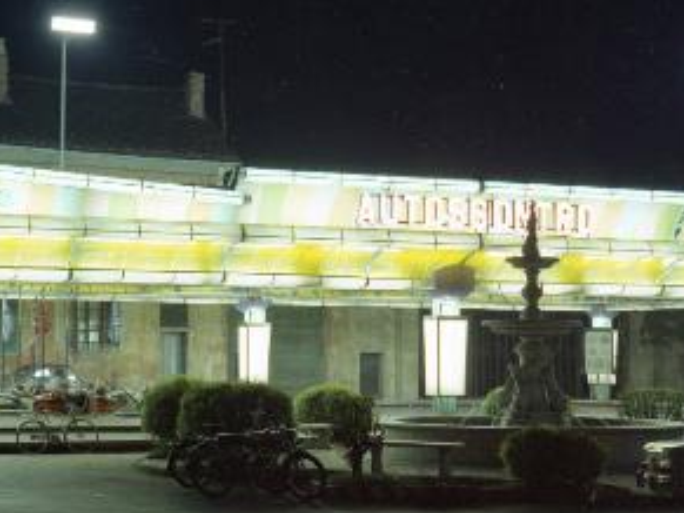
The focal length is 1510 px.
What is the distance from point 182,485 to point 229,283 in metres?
14.5

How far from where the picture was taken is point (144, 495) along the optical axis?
21328 mm

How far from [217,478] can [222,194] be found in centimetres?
1411

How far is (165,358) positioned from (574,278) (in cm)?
1892

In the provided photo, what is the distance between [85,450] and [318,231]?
7652 mm

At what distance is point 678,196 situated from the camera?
40761 mm

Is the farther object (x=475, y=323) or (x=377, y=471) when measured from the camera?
(x=475, y=323)

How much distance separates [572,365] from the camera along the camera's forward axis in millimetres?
57206

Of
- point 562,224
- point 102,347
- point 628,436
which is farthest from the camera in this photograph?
point 102,347

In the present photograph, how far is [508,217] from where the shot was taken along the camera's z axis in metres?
38.0

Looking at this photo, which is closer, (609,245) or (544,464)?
(544,464)

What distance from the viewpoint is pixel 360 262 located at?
3724 cm

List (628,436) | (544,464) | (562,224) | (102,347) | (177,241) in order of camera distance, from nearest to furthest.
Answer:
(544,464) < (628,436) < (177,241) < (562,224) < (102,347)

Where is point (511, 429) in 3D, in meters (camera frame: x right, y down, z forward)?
(2.94, 3.00, 26.08)

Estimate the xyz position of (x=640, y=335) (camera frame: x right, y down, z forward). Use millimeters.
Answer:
(11497, 3030, 57871)

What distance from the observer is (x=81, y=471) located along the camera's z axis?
25577 millimetres

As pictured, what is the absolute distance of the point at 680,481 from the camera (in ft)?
61.2

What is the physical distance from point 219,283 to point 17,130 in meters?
21.2

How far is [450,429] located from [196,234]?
9183mm

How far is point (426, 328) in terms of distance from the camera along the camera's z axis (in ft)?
118

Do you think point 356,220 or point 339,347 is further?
point 339,347

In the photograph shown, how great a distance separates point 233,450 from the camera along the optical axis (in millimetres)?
21554

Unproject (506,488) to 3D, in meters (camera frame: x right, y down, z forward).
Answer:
(2.35, 3.31, 21.43)
